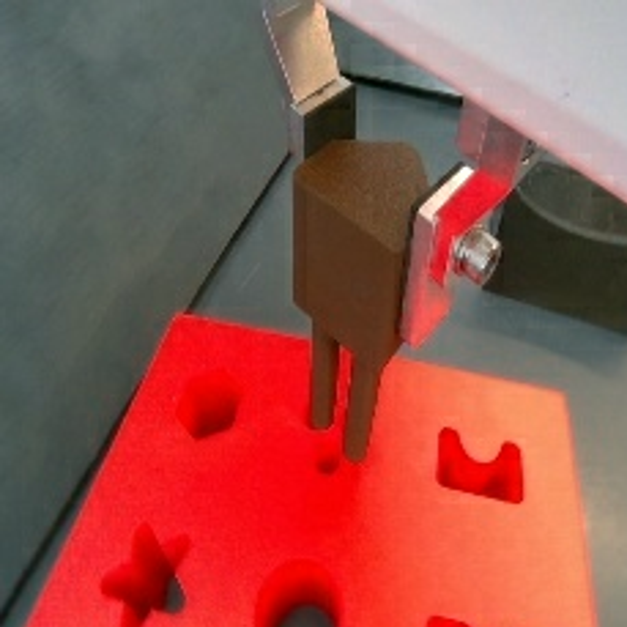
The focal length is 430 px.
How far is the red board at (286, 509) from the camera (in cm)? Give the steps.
True span ≈ 23.4 cm
Edge pixels: (83, 509), (579, 509)
Span in the image = 579 − 83 = 496 px
Depth = focal length × true span ÷ span in the image = 430 × 23.4 ÷ 496 = 20.3 cm
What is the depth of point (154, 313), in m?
0.305
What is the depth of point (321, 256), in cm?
13.3
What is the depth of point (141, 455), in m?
0.214
